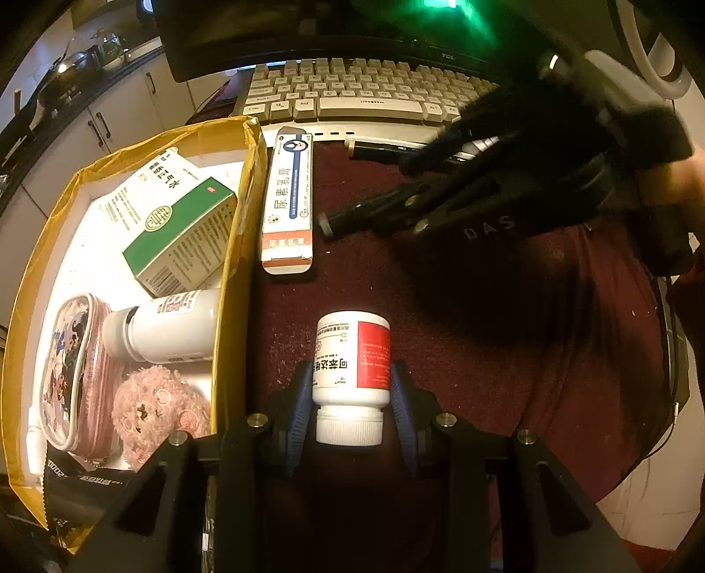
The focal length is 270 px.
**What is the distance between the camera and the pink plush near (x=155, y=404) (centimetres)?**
Approx. 9 cm

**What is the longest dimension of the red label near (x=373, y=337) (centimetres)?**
Approx. 3 cm

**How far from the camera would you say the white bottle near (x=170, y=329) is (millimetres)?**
Approx. 103 mm

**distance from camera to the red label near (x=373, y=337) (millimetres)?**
Approx. 113 mm

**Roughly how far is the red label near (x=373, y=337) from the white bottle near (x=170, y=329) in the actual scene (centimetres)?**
Approx. 9 cm

